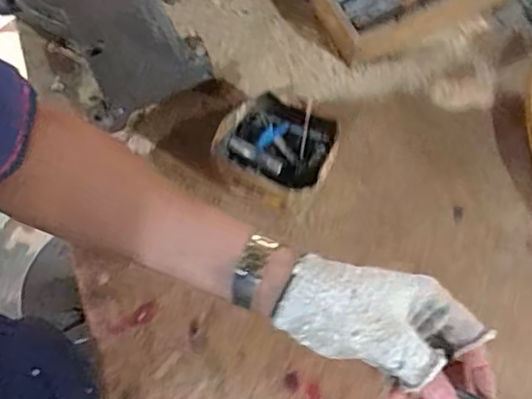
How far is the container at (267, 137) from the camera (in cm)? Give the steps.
Edges: (220, 124), (329, 169)
Actual span: about 13.8 cm
Span in the image = sqrt((329 - 220)^2 + (169 - 124)^2) = 118 px
Focal length: about 590 px
Depth = focal length * actual span / span in the image = 590 * 13.8 / 118 = 69.0 cm
